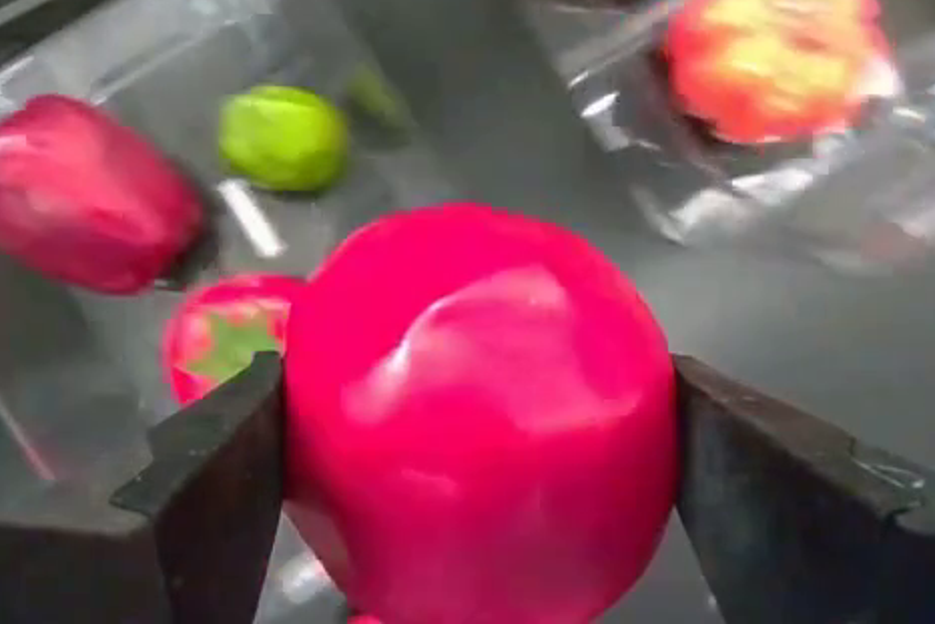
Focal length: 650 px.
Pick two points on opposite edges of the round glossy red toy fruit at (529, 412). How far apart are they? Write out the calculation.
True size ≈ 5.5 cm
Opposite edges: (288, 419), (675, 409)
Apparent size = √((675 − 288)² + (419 − 409)²) = 387 px
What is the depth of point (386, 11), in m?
0.311
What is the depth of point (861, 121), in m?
0.324
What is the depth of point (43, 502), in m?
0.061
